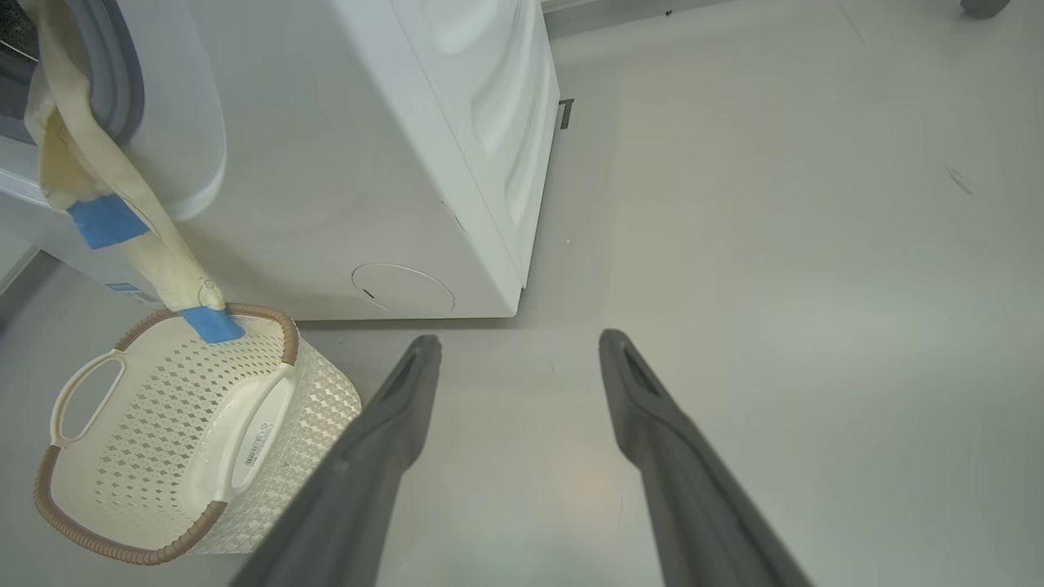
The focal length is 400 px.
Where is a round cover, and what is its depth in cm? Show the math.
Location: (403, 287)
Edges: (353, 275), (453, 306)
Size in pixels = √((453 - 353)² + (306 - 275)²) = 105 px
Actual size ≈ 10.9 cm
Depth = focal length × actual size / size in pixels = 400 × 10.9 / 105 = 41.5 cm
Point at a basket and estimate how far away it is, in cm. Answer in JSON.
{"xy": [163, 383], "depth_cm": 48.8}
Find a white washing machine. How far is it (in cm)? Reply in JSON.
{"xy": [343, 163], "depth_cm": 28.4}
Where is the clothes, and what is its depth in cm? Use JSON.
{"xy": [123, 236], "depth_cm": 33.9}
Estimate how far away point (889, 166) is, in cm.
45.3
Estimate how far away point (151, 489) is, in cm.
45.8
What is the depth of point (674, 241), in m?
0.478
